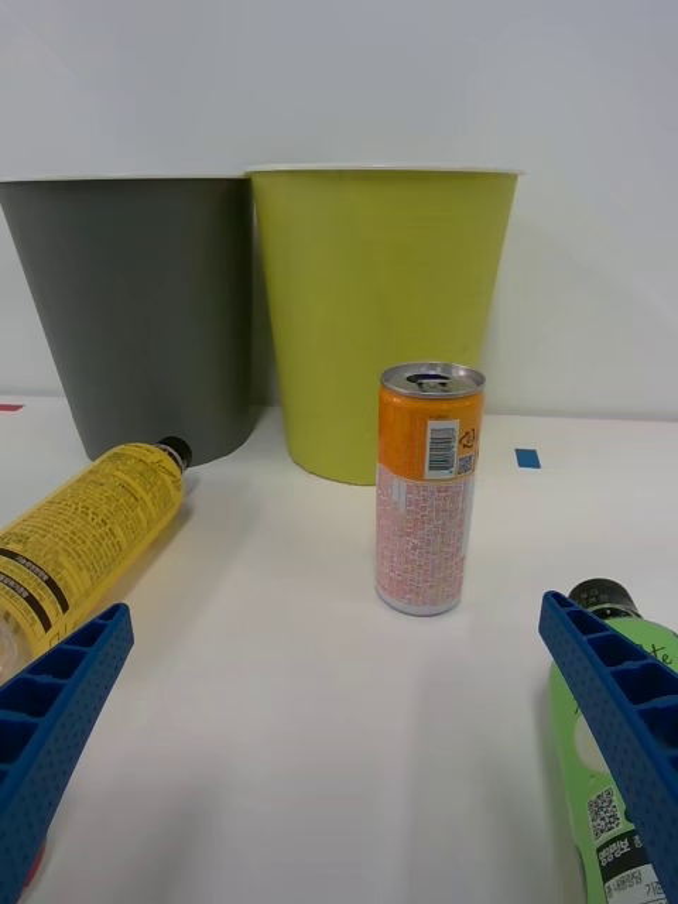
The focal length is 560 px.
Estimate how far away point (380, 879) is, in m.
0.19
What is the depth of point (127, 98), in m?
0.50
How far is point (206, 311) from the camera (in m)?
0.43
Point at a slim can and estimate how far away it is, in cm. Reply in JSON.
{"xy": [428, 488], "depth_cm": 27.2}
